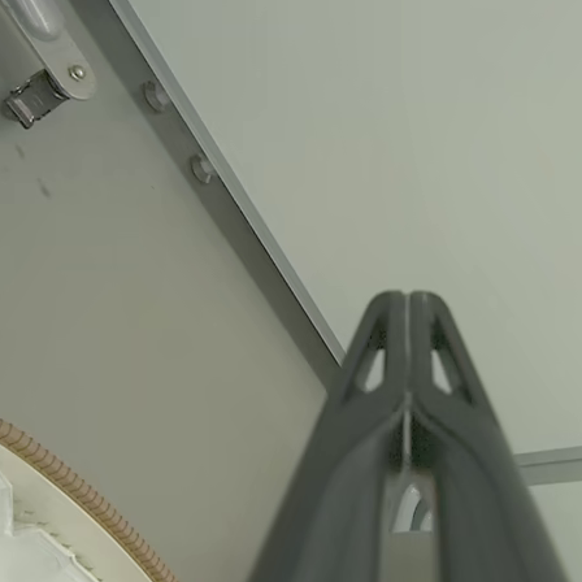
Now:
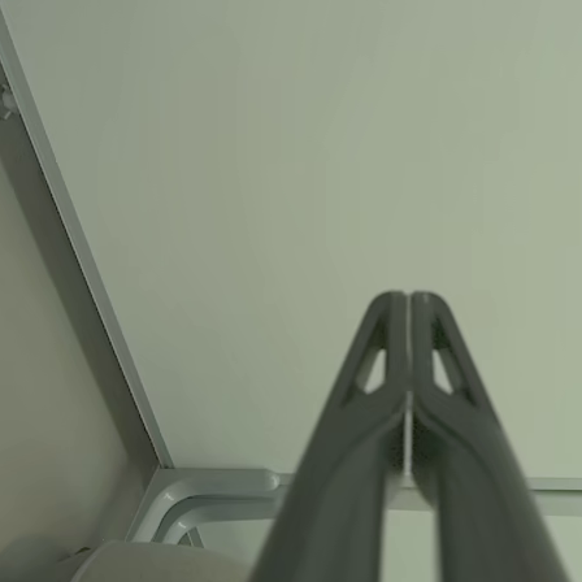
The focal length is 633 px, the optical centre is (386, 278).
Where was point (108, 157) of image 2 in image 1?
[295, 190]
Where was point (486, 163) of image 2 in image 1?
out of view
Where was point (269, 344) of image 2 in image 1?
[476, 329]
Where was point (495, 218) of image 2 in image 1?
out of view
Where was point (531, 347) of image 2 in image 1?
out of view
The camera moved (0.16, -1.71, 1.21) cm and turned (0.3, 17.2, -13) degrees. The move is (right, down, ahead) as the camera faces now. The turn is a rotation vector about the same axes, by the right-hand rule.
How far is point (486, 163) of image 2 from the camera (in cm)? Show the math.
Same point in image 1: out of view, so can't triangulate
Estimated depth ≈ 63.6 cm
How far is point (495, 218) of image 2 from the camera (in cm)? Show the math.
Same point in image 1: out of view, so can't triangulate
Estimated depth ≈ 66.9 cm
